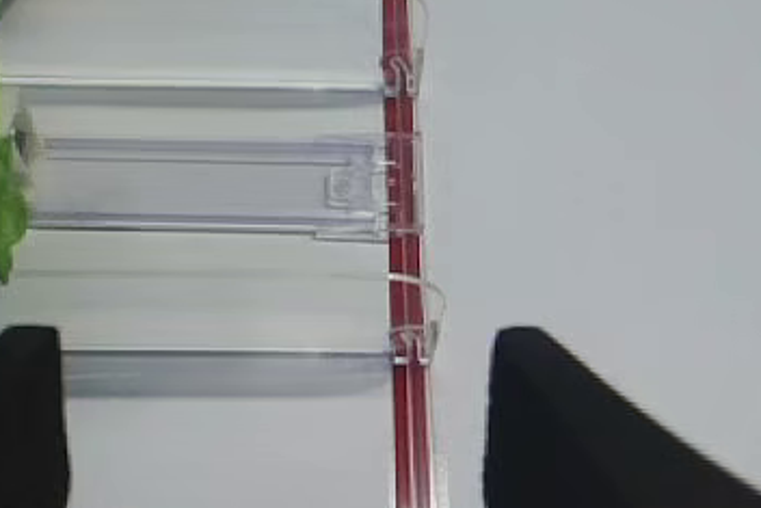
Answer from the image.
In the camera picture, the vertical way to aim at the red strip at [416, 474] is down.
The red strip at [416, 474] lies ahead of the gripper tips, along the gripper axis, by fifteen centimetres.
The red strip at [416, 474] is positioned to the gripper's right.
